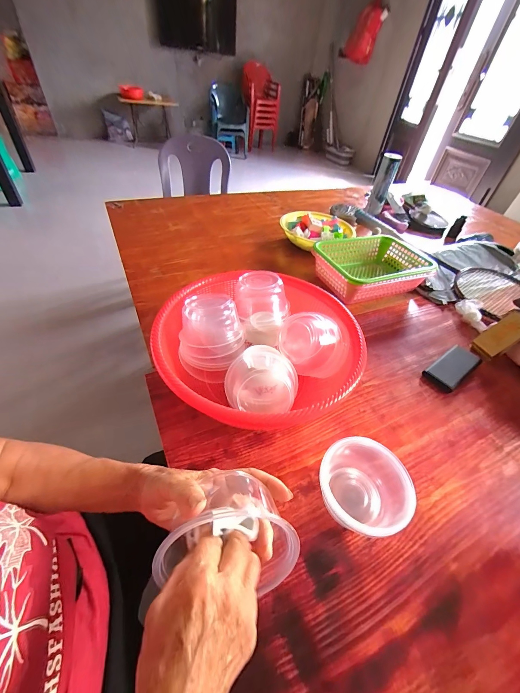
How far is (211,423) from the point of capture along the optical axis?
47.3cm

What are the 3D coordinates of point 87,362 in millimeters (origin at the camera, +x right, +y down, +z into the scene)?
(-740, 67, 1203)

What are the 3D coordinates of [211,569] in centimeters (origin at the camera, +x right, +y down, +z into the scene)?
(-3.6, 16.4, 20.5)

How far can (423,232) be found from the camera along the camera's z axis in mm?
1167

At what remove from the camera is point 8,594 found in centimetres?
21.9

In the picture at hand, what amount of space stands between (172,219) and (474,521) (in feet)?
3.801

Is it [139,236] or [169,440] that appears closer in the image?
[169,440]

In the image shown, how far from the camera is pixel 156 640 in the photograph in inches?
7.09

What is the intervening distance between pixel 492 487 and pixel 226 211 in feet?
3.853

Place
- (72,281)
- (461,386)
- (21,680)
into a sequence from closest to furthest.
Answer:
(21,680) → (461,386) → (72,281)

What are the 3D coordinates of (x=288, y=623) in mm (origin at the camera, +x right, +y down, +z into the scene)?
(32, 311, 313)

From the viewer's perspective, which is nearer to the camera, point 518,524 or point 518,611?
point 518,611

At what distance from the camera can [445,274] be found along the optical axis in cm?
88.4

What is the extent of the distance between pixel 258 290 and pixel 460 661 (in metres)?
0.544

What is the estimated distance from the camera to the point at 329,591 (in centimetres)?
33.6

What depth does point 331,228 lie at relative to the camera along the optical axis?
96.1 centimetres

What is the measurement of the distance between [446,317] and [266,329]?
0.540m

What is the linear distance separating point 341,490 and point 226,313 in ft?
1.057

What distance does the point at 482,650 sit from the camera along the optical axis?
1.019 ft

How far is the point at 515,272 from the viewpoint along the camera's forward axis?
0.934 metres

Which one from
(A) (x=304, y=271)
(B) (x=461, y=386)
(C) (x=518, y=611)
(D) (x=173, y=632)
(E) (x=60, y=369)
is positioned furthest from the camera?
(E) (x=60, y=369)

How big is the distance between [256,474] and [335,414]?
26.8 centimetres

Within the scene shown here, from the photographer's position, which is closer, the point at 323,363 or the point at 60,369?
the point at 323,363
